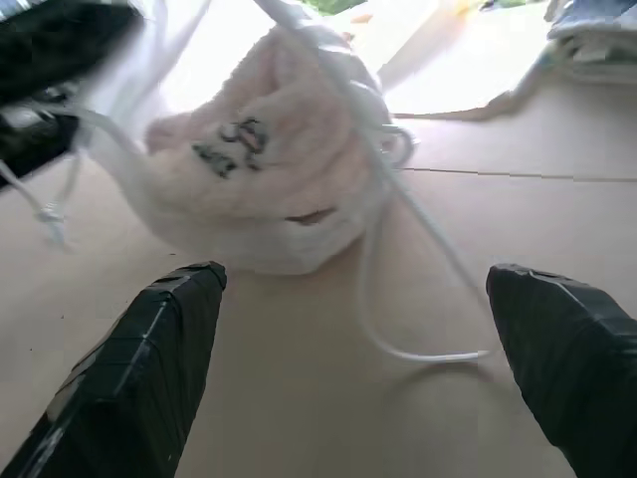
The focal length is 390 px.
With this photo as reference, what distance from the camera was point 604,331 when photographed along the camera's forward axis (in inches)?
2.47

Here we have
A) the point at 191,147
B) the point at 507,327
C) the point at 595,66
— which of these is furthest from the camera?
the point at 595,66

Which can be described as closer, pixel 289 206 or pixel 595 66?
pixel 289 206

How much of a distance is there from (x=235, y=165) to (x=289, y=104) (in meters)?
0.037

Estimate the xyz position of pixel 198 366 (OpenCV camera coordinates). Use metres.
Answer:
(-0.023, 0.026, 0.081)

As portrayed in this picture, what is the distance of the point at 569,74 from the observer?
306 mm

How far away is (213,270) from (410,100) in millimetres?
307

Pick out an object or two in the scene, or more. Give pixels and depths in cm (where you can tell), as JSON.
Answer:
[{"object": "loose white cord", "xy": [427, 356]}, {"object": "fluffy cream towel", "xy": [268, 199], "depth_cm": 18.9}]

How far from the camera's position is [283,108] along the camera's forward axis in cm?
17.9

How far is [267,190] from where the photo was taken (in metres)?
0.188

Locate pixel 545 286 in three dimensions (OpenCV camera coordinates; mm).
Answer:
(46, 9, 77)

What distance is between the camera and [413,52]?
1.365 ft

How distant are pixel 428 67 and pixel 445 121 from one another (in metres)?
0.118

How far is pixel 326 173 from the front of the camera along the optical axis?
19.4 cm

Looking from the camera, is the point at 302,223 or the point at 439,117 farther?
the point at 439,117

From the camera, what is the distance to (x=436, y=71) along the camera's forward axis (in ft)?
1.241

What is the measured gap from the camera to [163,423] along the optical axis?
64mm

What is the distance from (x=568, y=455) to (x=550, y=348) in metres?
0.019
